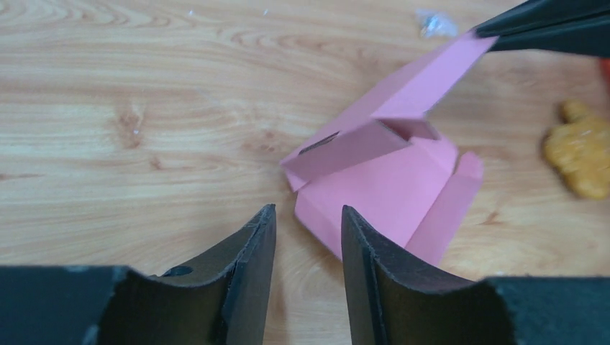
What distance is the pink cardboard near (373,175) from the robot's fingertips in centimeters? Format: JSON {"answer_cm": 9.8}
